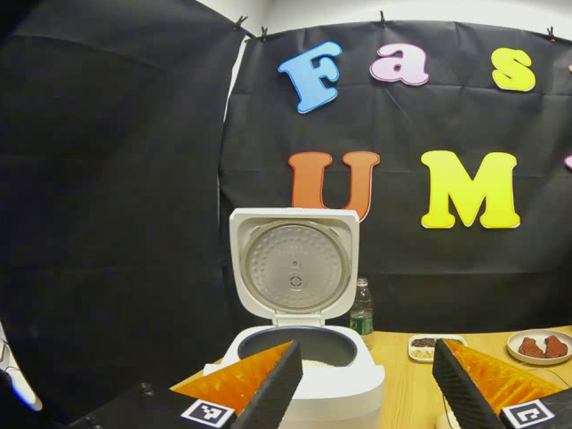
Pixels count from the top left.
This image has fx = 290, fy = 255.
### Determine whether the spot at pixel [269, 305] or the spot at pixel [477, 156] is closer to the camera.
spot at pixel [269, 305]

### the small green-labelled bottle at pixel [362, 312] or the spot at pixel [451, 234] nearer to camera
small green-labelled bottle at pixel [362, 312]

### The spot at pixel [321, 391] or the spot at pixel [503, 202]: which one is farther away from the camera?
spot at pixel [503, 202]

